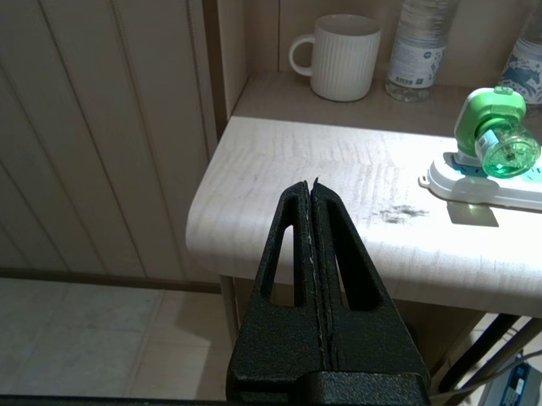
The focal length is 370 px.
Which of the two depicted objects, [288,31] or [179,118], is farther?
[179,118]

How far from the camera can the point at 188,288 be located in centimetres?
116.9

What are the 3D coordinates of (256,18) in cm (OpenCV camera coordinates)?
(-2.3, -28.1, 55.7)

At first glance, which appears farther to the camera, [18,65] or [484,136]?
[18,65]

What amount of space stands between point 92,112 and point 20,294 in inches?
33.73

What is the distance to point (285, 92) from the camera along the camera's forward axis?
55.8cm

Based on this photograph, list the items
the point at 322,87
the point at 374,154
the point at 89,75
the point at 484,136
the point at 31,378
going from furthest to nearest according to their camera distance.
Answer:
the point at 31,378 > the point at 89,75 > the point at 322,87 > the point at 374,154 > the point at 484,136

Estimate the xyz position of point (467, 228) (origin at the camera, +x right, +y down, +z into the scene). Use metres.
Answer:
(0.189, 0.024, 0.347)

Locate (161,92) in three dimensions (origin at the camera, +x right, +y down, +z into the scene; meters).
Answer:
(-0.203, -0.206, 0.685)

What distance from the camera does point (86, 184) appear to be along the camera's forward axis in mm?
873

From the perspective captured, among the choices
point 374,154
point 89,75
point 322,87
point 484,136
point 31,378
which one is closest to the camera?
point 484,136

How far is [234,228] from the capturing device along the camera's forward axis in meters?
0.358

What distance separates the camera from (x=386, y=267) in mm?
339

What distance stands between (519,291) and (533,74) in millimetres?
312

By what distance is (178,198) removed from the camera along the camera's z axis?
858mm

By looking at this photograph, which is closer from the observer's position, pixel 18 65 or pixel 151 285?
pixel 18 65

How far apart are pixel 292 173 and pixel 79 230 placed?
2.669 feet

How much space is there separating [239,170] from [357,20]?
298 mm

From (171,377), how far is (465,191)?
93.6 centimetres

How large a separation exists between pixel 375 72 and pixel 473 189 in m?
0.298

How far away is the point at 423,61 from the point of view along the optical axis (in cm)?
48.4

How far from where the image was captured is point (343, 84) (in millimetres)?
518

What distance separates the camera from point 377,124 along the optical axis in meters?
0.483
